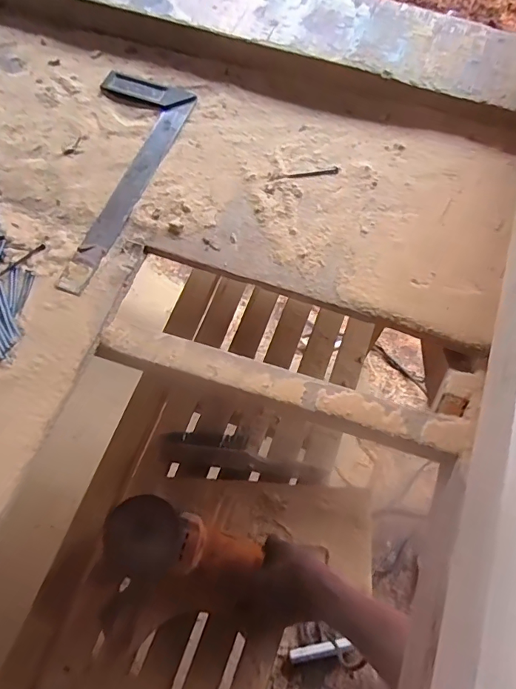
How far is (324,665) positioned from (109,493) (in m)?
0.669

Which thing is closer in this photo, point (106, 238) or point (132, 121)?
point (106, 238)

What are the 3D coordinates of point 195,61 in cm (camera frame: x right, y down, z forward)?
(-7.0, -31.8, 49.4)

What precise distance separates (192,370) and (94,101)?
322mm

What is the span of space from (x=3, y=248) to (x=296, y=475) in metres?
0.461

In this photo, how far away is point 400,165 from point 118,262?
29.0cm

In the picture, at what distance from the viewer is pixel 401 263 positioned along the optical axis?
1.291 feet

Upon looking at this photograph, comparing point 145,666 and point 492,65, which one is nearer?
point 492,65

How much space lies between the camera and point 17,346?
1.214ft

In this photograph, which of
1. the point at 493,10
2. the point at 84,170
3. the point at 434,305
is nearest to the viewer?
the point at 434,305

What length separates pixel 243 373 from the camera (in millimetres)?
373

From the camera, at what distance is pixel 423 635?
311 millimetres

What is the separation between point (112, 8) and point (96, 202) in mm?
245

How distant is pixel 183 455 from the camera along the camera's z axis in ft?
2.093

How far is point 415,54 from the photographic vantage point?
453mm

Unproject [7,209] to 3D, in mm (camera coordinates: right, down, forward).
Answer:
(-243, -131, 427)

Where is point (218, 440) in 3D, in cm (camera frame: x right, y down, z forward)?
(-5.8, 14.1, 64.8)

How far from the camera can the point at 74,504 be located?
646 mm

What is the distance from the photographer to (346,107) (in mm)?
468

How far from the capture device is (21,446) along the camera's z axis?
0.340 metres

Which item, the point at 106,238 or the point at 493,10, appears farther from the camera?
the point at 493,10

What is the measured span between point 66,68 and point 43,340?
33.0 centimetres

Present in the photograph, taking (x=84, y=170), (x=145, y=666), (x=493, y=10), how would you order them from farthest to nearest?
(x=493, y=10)
(x=145, y=666)
(x=84, y=170)
